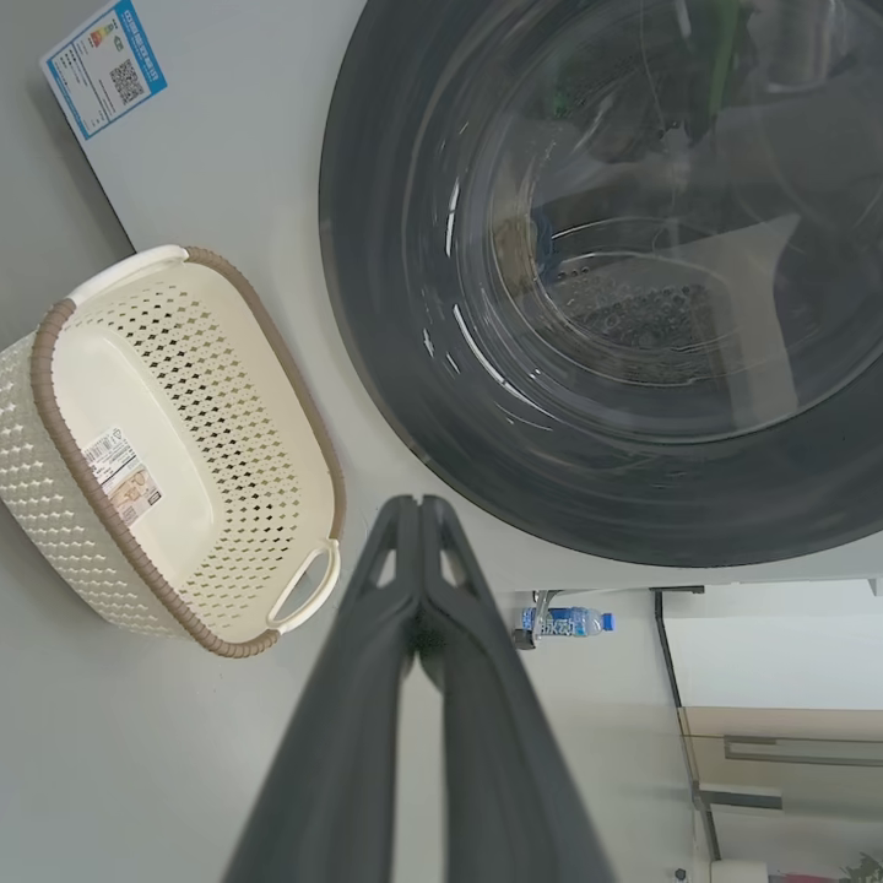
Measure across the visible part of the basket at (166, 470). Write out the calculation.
Physical span ≈ 24.0 cm
Edges: (41, 549), (302, 386)
Span in pixels = sqrt((302 - 41)^2 + (549 - 386)^2) = 308 px
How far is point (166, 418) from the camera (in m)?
0.57
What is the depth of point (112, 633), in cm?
49.4
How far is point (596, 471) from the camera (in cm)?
46.5
